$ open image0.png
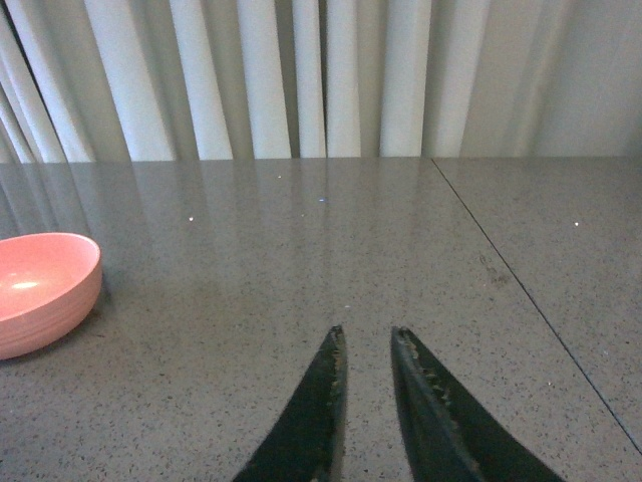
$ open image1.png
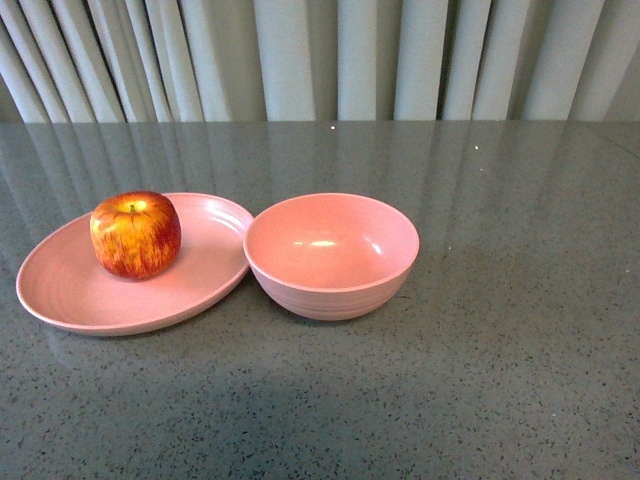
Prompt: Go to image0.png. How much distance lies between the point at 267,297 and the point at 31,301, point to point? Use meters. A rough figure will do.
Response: 0.21

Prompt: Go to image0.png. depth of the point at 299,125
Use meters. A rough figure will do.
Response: 0.70

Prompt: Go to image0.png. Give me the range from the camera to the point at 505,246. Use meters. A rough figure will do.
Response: 0.44

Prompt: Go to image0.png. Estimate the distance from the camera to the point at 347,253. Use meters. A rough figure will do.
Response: 0.43

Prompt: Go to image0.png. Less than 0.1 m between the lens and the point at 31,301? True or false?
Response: False.

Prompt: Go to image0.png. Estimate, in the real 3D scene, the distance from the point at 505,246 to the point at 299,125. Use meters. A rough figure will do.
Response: 0.41

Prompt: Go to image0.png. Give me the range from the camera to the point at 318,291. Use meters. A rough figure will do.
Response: 0.38

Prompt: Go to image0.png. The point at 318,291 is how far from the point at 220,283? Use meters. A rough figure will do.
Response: 0.10

